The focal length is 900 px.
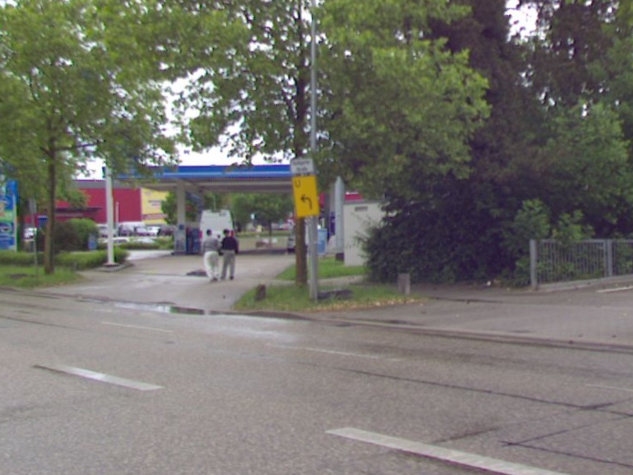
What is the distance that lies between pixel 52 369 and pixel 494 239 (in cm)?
1489

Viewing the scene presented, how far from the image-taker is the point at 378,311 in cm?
1971

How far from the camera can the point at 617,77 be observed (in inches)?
1046

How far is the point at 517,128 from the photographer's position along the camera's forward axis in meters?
25.1

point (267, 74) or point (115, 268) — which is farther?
point (115, 268)

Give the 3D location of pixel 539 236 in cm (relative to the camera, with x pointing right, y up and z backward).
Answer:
(579, 3, -2271)

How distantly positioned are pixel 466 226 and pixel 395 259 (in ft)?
9.17

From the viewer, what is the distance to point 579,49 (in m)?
28.4

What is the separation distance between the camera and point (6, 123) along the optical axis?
30669mm

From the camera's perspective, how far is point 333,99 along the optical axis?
22.2 m

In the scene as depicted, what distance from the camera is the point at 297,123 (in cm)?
2284

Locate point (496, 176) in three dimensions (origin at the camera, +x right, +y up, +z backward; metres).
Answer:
(4.74, 1.54, -23.04)

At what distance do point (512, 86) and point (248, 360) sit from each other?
52.6 ft

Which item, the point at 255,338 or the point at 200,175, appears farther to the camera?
the point at 200,175

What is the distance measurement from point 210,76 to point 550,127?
32.0ft

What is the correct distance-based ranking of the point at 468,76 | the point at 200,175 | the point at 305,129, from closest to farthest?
1. the point at 468,76
2. the point at 305,129
3. the point at 200,175

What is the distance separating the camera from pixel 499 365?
11043 millimetres

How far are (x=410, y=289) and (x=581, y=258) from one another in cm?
537

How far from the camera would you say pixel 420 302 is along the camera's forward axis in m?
21.0

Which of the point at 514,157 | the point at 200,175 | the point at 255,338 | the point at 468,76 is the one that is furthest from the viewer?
the point at 200,175

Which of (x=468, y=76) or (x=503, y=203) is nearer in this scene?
(x=468, y=76)

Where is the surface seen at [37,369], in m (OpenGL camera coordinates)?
(-3.50, -1.63, -12.01)

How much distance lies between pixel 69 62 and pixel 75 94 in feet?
3.80
